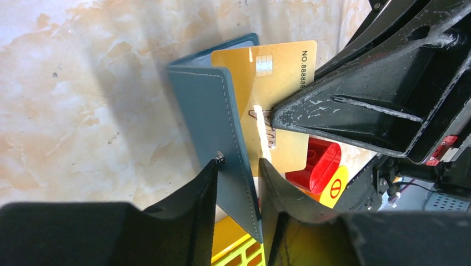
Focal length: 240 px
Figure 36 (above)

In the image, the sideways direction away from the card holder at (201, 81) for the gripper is right.
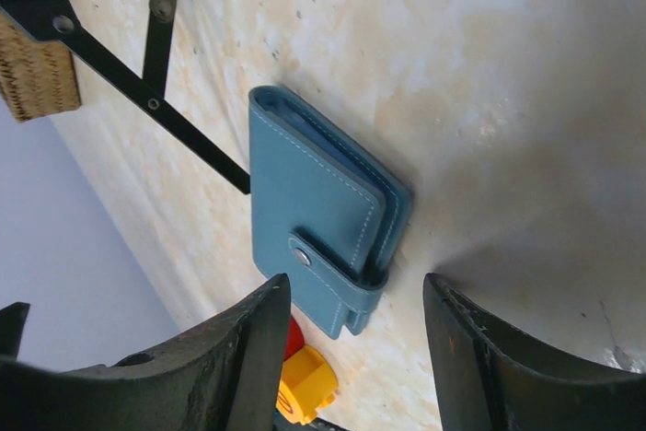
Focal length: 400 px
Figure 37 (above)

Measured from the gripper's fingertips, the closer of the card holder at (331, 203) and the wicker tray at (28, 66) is the card holder.
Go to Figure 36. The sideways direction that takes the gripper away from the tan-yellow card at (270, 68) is left.
